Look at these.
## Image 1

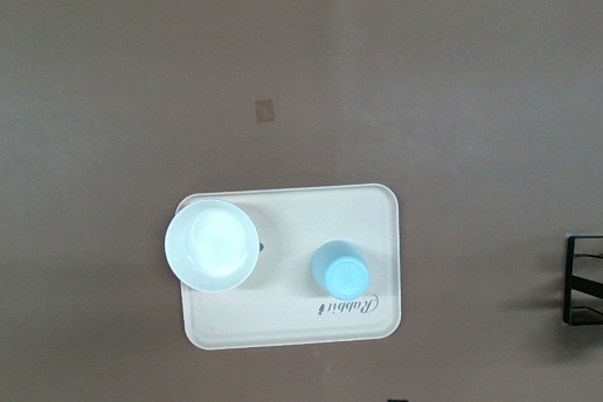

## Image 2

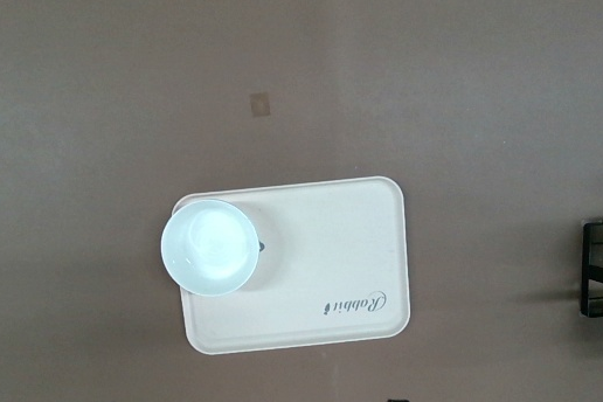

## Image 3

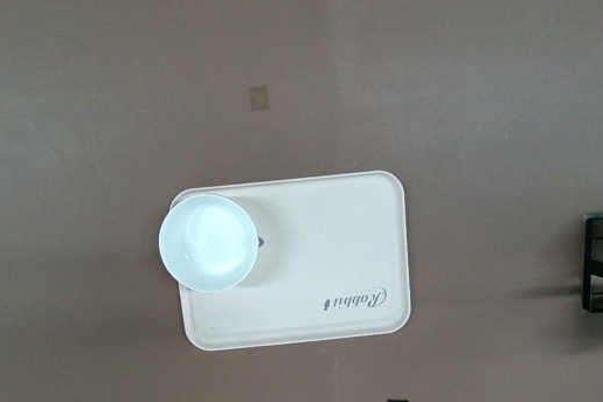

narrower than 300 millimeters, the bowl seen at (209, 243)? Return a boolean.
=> true
